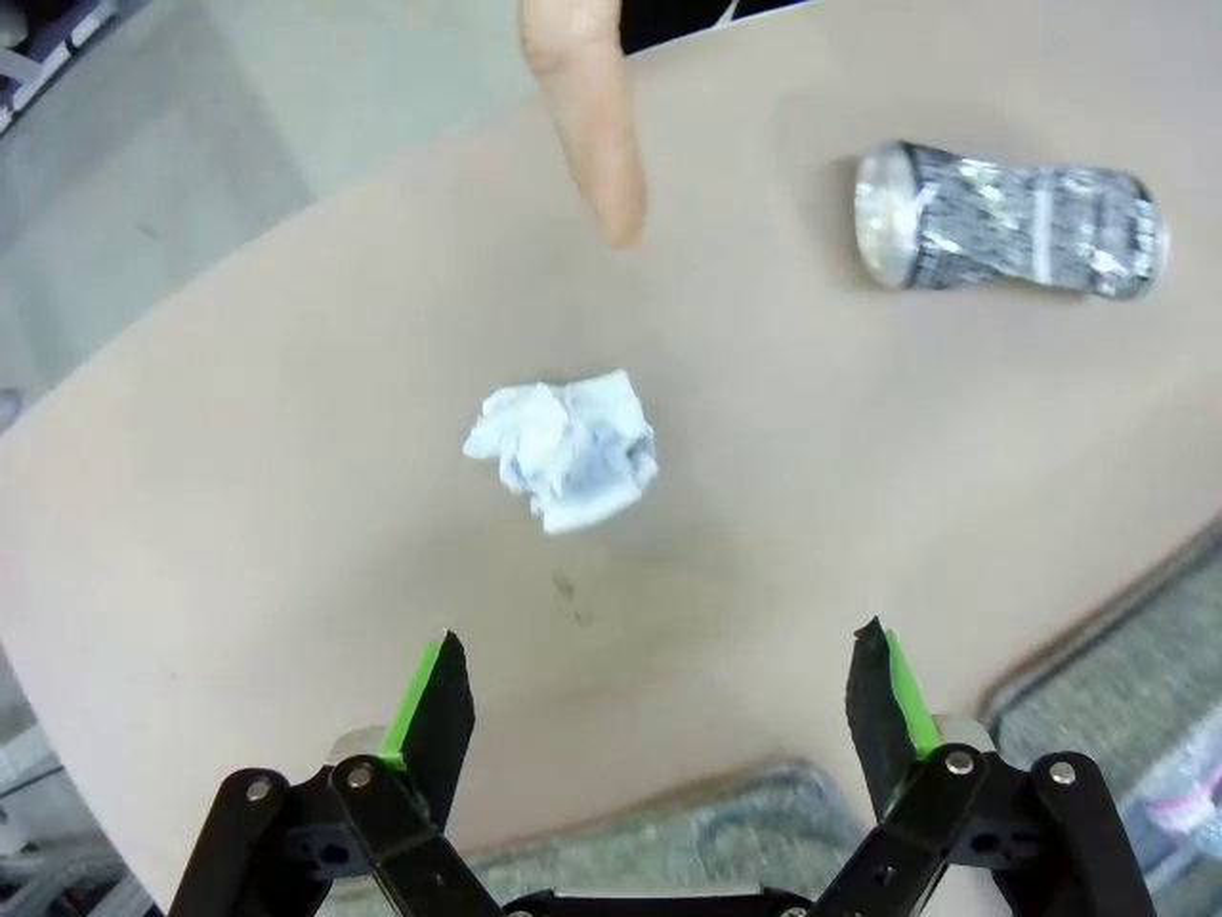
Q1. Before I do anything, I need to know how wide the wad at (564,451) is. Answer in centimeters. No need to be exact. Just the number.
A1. 5

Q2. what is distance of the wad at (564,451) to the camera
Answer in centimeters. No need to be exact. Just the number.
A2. 22

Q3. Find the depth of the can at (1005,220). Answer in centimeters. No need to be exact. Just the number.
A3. 19

